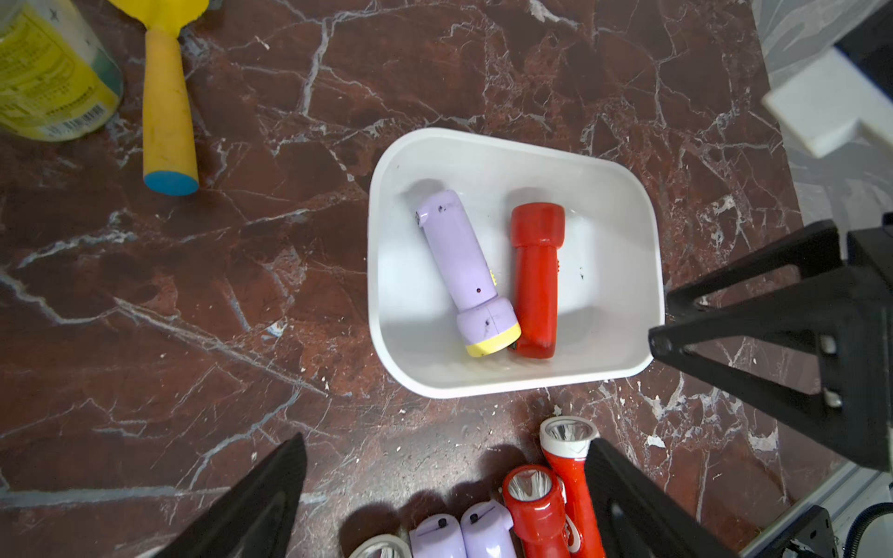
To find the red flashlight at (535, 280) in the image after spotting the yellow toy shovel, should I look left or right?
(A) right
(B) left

A

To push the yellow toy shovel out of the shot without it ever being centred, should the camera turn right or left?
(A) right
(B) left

A

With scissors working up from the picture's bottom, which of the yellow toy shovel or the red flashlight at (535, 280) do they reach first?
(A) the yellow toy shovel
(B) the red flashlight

B

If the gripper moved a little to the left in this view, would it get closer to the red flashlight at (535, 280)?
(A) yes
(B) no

B

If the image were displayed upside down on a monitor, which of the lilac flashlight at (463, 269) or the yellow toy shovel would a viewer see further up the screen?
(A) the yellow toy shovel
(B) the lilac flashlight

B

